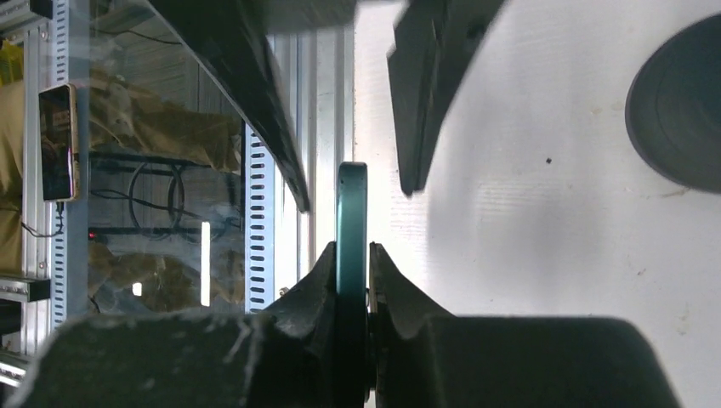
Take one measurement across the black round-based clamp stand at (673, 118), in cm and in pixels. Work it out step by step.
True size: about 9.0 cm
Edge pixels: (673, 36), (673, 180)
Apparent size = 180 - 36 = 144 px
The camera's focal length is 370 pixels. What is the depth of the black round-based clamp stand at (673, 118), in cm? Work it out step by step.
Distance = focal length * true size / apparent size = 370 * 9.0 / 144 = 23.1 cm
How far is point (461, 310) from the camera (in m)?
0.295
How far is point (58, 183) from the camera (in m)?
0.518
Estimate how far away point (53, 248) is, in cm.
54.1
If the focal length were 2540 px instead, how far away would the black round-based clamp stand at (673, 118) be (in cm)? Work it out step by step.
Distance = focal length * true size / apparent size = 2540 * 9.0 / 144 = 158.8 cm
